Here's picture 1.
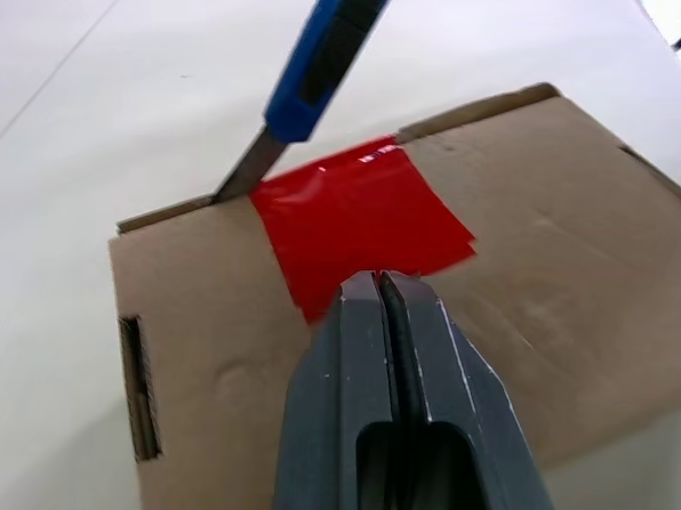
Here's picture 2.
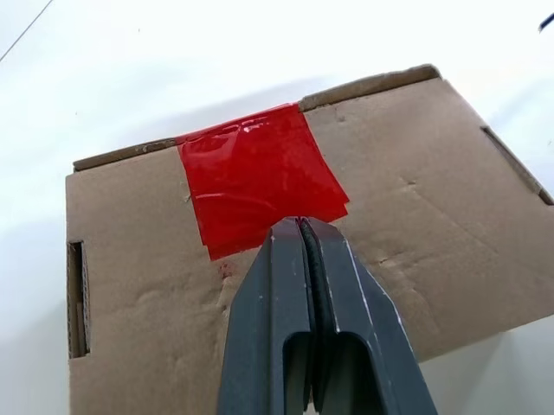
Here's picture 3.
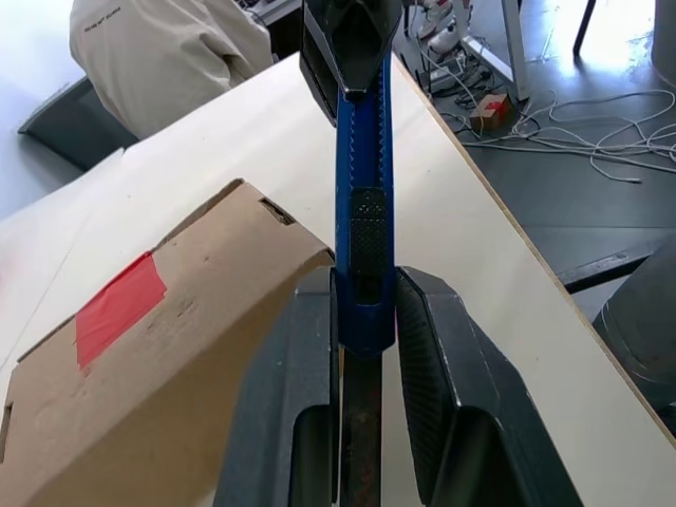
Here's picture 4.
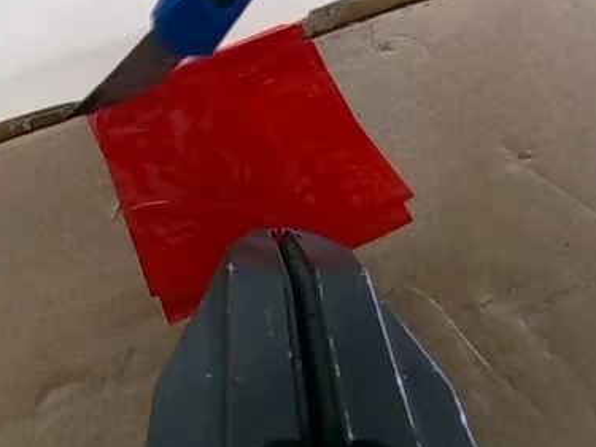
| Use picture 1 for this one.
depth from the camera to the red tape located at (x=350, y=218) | 0.119 m |
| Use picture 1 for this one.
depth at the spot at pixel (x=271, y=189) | 0.129 m |
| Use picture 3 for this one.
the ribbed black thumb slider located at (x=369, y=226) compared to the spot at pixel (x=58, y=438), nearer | the ribbed black thumb slider located at (x=369, y=226) |
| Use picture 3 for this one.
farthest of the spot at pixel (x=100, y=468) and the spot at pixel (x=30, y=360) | the spot at pixel (x=30, y=360) |
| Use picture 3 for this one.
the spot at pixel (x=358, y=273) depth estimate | 0.099 m |
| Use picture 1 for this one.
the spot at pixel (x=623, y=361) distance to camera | 0.095 m |
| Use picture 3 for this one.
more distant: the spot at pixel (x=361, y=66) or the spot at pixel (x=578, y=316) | the spot at pixel (x=578, y=316) |
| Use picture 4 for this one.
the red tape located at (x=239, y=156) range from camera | 0.118 m |
